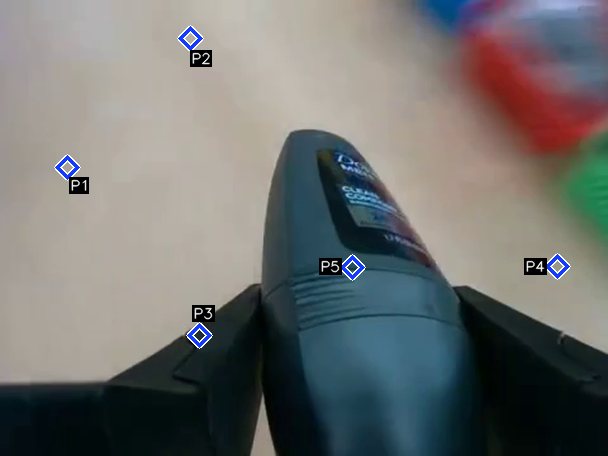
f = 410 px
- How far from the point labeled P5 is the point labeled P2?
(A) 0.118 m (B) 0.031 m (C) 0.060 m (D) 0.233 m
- D
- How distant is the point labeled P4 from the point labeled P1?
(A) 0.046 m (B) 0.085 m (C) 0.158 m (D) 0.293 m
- D
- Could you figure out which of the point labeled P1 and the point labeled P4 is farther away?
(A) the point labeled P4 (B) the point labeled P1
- A
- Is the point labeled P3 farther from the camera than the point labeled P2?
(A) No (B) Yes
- A
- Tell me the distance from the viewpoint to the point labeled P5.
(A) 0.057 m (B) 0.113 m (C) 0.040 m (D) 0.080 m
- D
